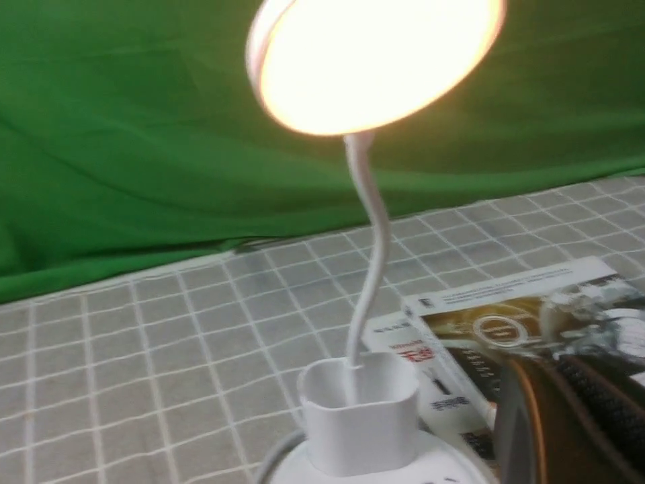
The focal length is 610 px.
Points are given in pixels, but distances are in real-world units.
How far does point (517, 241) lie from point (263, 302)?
0.281 m

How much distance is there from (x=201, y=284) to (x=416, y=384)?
0.315 metres

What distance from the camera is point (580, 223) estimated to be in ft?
2.224

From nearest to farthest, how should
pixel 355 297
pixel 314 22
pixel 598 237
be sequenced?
pixel 314 22 → pixel 355 297 → pixel 598 237

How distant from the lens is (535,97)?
710mm

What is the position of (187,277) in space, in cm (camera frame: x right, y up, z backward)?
(-13.9, -3.7, -62.4)

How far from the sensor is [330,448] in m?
0.356

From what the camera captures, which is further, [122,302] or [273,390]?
[122,302]

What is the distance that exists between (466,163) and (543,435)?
2.166 feet

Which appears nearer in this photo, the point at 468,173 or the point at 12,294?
the point at 12,294

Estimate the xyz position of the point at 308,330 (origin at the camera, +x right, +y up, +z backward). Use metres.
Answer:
(-0.013, -0.079, -0.538)

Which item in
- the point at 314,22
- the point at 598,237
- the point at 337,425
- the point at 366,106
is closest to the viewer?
the point at 314,22

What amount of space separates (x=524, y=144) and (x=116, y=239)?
48.4cm

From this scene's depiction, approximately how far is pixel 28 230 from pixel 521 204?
0.547m

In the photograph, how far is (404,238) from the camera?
66.7 cm

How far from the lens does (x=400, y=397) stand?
0.368 metres

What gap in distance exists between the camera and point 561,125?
73.8 cm

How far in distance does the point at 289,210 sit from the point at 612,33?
0.421 metres

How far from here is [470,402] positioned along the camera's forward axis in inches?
17.48

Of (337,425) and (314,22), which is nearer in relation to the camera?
(314,22)

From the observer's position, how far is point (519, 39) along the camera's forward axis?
2.200 ft

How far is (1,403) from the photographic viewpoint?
1.575ft

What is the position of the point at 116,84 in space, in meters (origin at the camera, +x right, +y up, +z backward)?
(-0.196, 0.150, -0.580)
